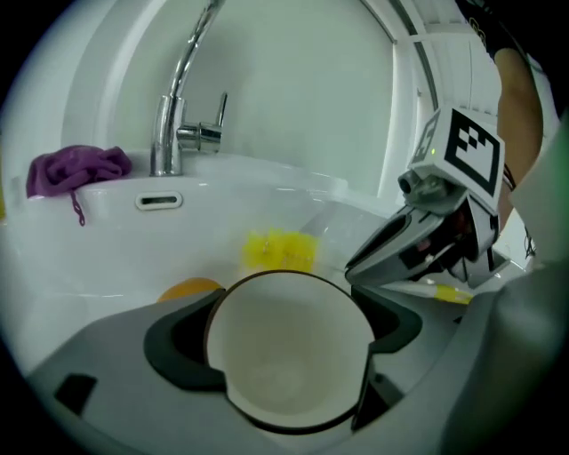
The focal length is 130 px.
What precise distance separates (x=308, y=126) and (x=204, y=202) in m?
0.458

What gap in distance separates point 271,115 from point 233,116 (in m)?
0.118

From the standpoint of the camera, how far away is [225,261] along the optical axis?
0.176 meters

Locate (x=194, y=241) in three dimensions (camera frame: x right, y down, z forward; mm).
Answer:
(-116, 20, 150)

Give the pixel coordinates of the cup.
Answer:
(289, 381)

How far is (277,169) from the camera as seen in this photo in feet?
0.950

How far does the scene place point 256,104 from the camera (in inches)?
12.15

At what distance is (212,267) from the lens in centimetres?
16.5

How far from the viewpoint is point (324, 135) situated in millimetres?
461

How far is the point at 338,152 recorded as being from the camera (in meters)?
0.522

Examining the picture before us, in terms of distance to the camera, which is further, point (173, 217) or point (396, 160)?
point (396, 160)

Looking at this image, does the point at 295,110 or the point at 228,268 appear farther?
the point at 295,110

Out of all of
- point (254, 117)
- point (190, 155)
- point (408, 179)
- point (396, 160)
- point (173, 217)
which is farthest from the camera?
point (396, 160)

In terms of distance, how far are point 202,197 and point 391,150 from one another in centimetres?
97.8

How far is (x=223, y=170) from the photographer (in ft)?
0.719

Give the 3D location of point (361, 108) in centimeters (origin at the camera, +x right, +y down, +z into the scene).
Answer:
(36.0, -56.2, 47.2)

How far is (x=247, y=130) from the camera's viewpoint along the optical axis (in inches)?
13.04

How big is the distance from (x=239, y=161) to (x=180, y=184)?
137 mm
